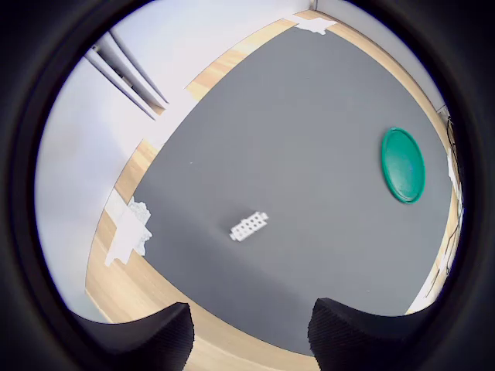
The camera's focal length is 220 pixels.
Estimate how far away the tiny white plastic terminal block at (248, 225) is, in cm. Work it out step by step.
Actual span ≈ 3.1 cm
Edges: (230, 237), (266, 214)
Apparent span = √((266 − 230)² + (237 − 214)²) = 43 px
Distance from the camera = focal length × actual span / apparent span = 220 × 3.1 / 43 = 15.9 cm
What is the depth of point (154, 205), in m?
0.18
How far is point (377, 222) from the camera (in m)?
0.17
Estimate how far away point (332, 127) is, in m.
0.18
